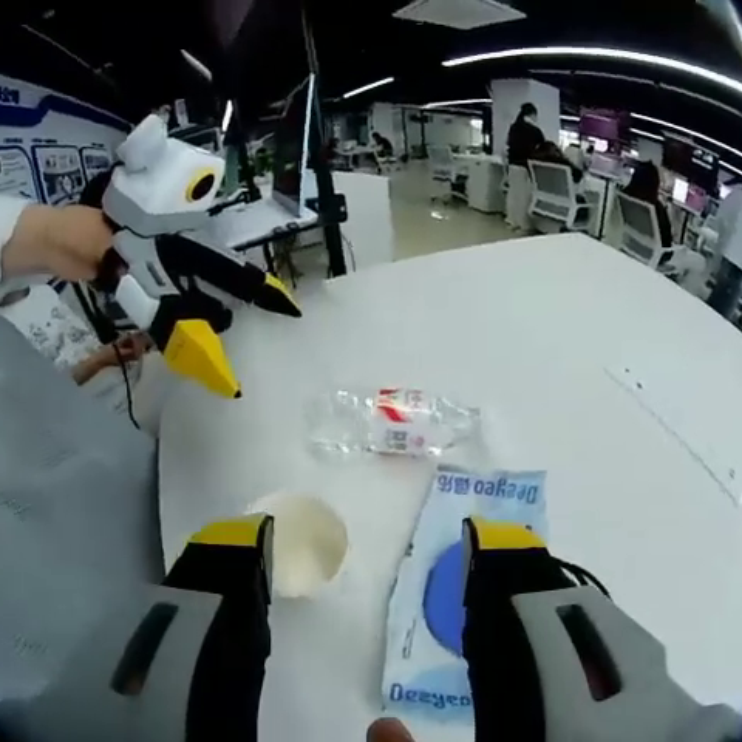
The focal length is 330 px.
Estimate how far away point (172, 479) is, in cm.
30.3
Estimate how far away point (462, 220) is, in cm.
339.0
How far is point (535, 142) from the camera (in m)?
2.096
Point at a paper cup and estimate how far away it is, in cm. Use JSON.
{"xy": [309, 529], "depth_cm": 19.3}
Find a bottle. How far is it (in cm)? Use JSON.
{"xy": [382, 421], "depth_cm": 27.9}
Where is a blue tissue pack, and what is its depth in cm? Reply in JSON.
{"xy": [416, 617], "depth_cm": 18.6}
